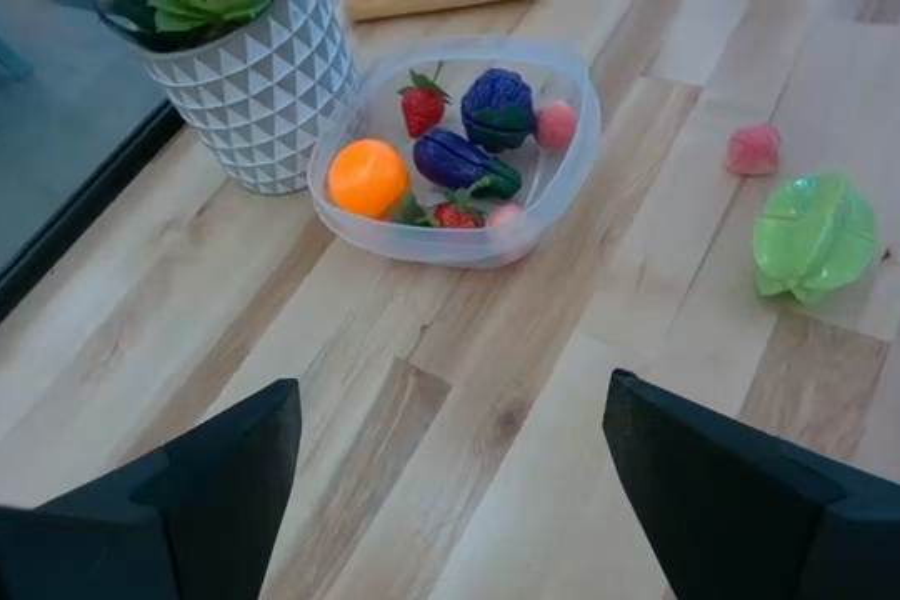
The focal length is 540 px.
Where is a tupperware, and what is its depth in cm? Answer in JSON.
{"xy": [487, 247], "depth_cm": 29.6}
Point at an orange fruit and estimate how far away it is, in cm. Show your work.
Pixel: (369, 169)
Opposite edges: (340, 206), (394, 149)
Size in pixels = √((394 - 340)² + (206 - 149)²) = 79 px
Real size ≈ 4.9 cm
Distance = focal length × real size / size in pixels = 540 × 4.9 / 79 = 33.5 cm
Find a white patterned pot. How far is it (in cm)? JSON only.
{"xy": [257, 85], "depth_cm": 33.8}
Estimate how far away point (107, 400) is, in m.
0.367
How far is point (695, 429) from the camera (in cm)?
7.8
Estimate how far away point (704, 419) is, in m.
0.082
